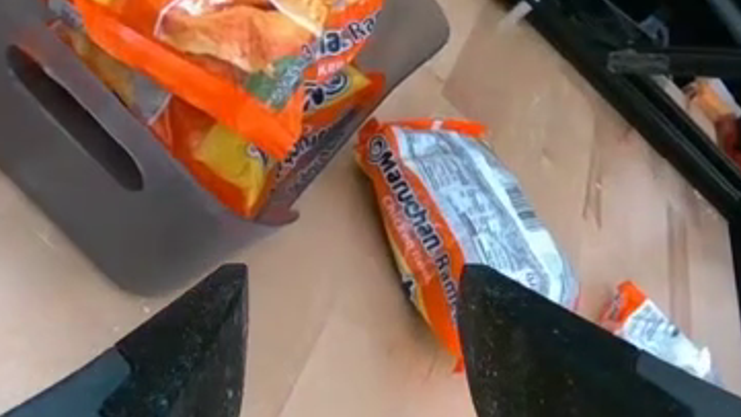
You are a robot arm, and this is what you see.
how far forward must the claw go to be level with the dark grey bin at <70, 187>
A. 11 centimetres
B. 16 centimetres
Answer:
A.
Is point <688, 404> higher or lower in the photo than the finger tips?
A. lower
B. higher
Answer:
A.
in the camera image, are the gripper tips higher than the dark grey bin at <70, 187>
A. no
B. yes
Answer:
A.
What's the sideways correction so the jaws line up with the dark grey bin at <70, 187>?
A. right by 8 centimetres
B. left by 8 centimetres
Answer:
B.
